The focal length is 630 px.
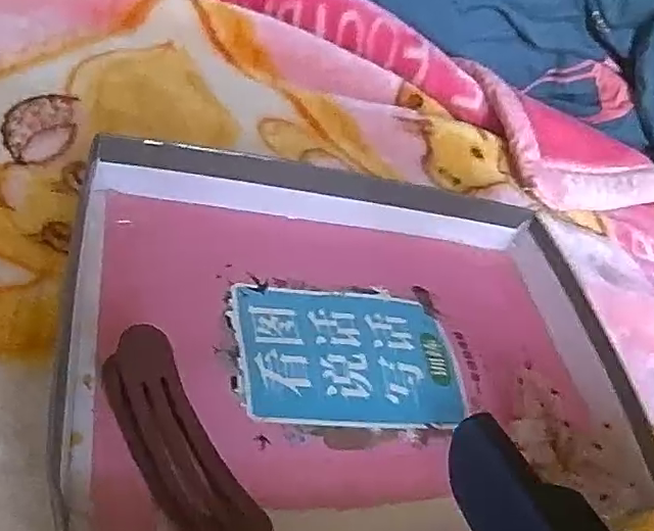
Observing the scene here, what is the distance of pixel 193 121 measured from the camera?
422mm

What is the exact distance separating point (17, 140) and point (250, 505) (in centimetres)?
25.5

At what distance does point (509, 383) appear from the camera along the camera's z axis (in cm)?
35.0

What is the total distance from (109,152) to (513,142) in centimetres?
35.2

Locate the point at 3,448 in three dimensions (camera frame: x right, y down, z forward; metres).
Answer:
(-0.123, 0.073, 0.215)

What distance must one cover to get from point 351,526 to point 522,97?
18.26 inches

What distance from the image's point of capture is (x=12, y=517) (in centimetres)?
19.7

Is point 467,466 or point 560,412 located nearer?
point 467,466

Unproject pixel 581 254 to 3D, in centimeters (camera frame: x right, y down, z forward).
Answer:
(20.4, -0.7, 47.2)

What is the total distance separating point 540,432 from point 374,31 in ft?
1.247

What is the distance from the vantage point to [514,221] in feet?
1.436

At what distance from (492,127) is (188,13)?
0.941ft

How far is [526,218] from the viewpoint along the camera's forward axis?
17.25 inches

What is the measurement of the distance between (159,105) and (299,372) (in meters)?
0.229

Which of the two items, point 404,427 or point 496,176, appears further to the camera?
point 496,176

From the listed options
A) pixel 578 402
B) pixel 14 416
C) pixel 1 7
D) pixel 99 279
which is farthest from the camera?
pixel 1 7

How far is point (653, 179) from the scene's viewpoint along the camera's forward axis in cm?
58.6

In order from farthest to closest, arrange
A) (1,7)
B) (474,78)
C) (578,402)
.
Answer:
(474,78), (1,7), (578,402)

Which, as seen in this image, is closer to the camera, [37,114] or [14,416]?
[14,416]

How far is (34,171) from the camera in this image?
329 millimetres

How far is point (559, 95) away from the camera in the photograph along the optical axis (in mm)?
689

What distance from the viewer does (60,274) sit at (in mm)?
287

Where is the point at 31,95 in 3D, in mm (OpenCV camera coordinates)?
(-193, -115, 374)
